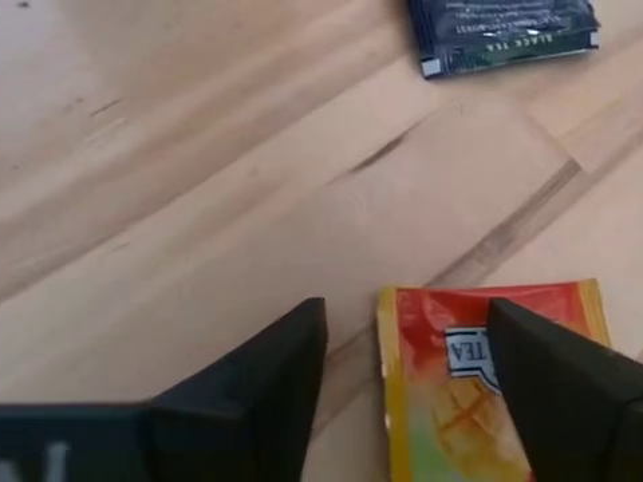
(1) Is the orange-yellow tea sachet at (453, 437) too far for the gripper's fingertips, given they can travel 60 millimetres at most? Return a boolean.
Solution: False
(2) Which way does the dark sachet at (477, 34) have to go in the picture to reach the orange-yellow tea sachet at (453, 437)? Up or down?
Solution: Down
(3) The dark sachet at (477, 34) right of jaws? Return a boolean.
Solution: True
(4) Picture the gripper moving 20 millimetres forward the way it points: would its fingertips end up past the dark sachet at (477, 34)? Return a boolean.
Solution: False
